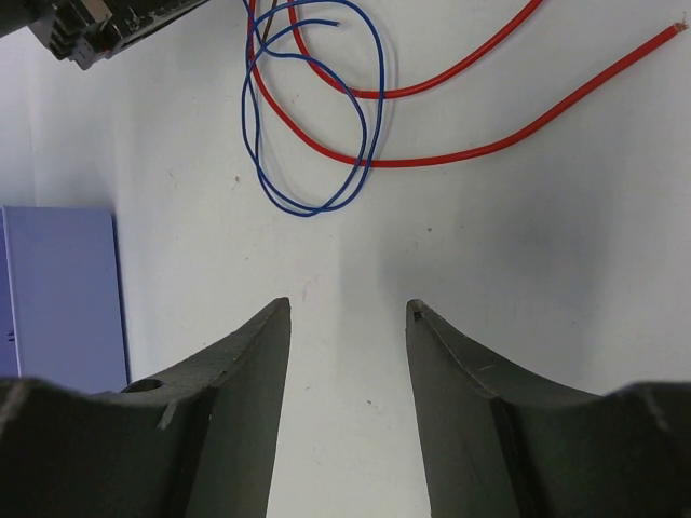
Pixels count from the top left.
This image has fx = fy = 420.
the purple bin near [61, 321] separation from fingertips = 10 inches
